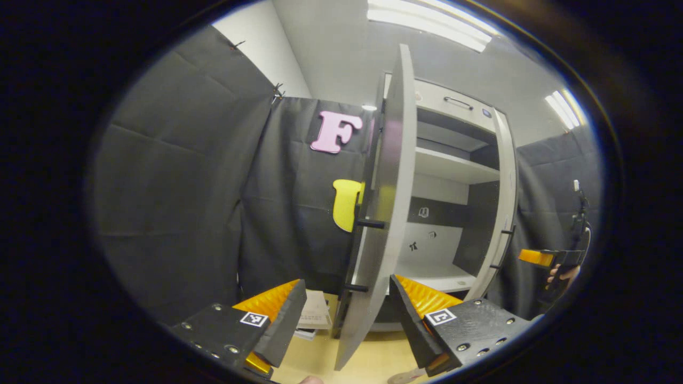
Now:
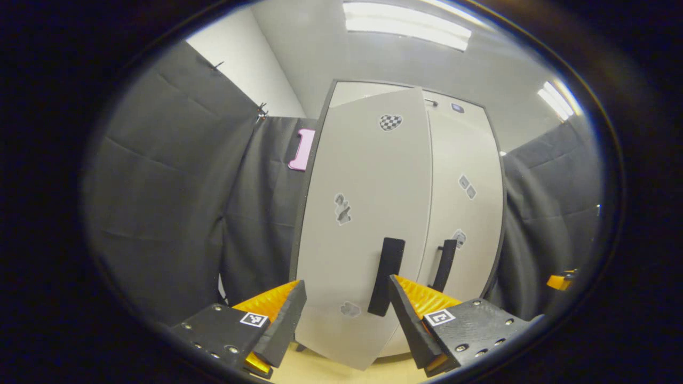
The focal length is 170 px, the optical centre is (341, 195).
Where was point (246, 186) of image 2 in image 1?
[265, 167]
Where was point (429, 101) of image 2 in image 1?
[465, 103]
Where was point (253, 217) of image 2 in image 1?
[275, 199]
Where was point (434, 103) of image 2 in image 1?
[470, 107]
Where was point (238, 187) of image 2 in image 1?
[257, 169]
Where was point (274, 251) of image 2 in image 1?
[297, 233]
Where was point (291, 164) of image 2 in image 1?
[313, 145]
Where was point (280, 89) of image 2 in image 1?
[290, 71]
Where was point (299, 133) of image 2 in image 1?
[320, 115]
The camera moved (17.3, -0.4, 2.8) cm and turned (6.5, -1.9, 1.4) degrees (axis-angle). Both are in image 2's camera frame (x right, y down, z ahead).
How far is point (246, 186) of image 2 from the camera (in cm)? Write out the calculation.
Match in image 1: (265, 167)
Lens distortion: too large to triangulate
Depth ≈ 97.1 cm
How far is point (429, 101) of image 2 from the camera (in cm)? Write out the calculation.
Match in image 1: (465, 103)
Lens distortion: too large to triangulate
Depth ≈ 35.8 cm
